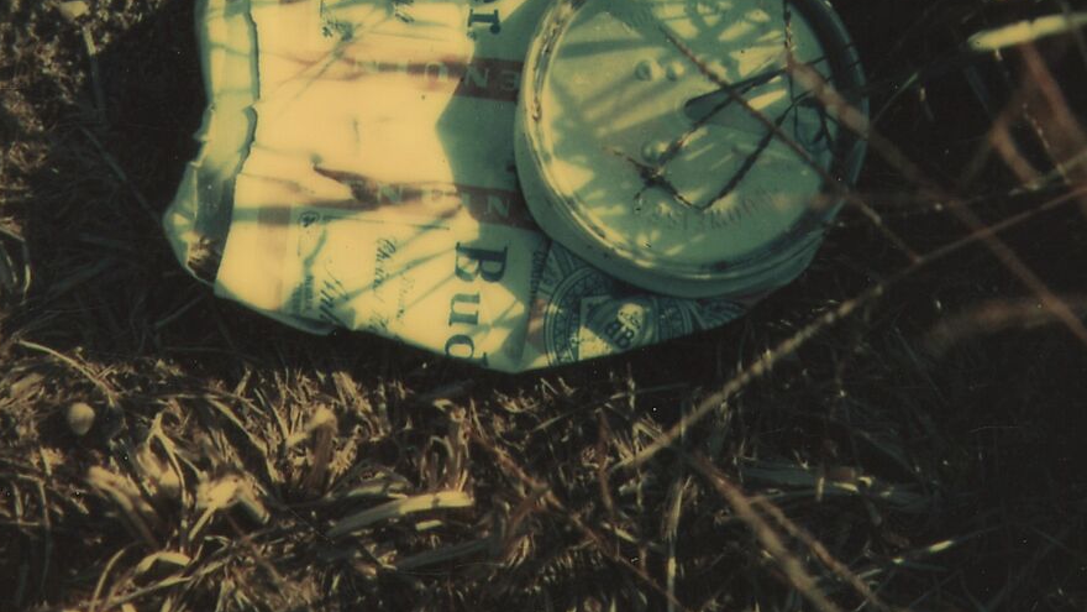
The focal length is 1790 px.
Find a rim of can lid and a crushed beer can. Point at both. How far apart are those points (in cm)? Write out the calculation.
Rim of can lid: at (698, 233), depth ~ 30.8 cm
Crushed beer can: at (514, 118), depth ~ 31.4 cm
Offset in the image plane ~ 3.7 cm
Depth offset = 31.4 - 30.8 = 0.6 cm
Total distance = sqrt(offset in the image plane**2 + depth offset**2) = sqrt(3.7**2 + 0.6**2) = 3.7 cm
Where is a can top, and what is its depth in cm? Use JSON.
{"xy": [691, 113], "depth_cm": 30.8}
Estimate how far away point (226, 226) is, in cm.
31.5
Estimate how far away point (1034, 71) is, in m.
0.31
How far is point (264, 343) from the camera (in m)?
0.32
